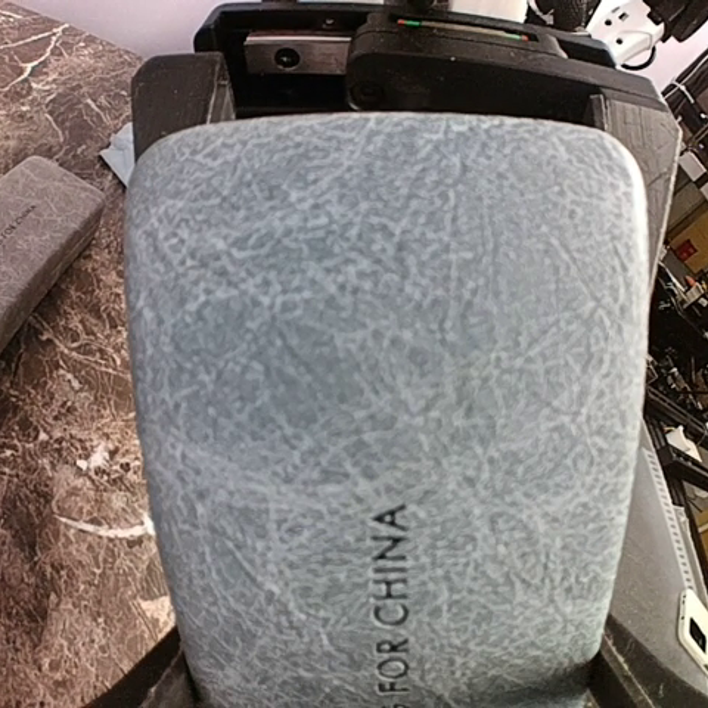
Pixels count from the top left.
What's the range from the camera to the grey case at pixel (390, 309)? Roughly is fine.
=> 2 inches.
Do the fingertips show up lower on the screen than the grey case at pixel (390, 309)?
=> Yes.
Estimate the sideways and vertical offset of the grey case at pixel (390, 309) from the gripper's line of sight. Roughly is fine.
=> 0 inches left / 3 inches up.
